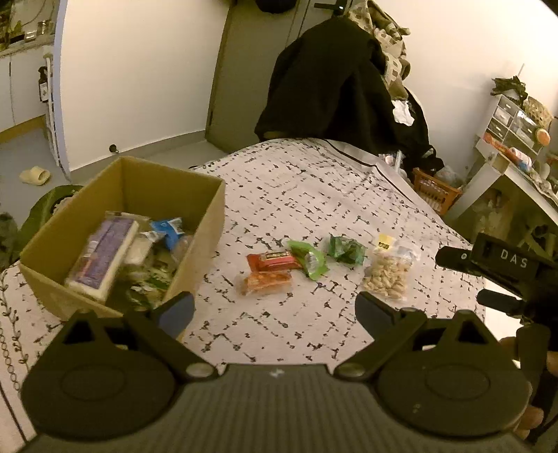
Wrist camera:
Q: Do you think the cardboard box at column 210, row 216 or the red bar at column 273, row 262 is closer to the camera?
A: The cardboard box
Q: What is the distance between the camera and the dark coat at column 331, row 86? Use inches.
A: 20.6 inches
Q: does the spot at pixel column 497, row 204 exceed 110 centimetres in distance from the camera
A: No
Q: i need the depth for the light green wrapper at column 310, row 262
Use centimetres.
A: 33.4 centimetres
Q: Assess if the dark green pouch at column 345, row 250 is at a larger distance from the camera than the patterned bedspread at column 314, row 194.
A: No
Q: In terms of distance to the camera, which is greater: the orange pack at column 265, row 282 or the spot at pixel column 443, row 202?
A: The spot at pixel column 443, row 202
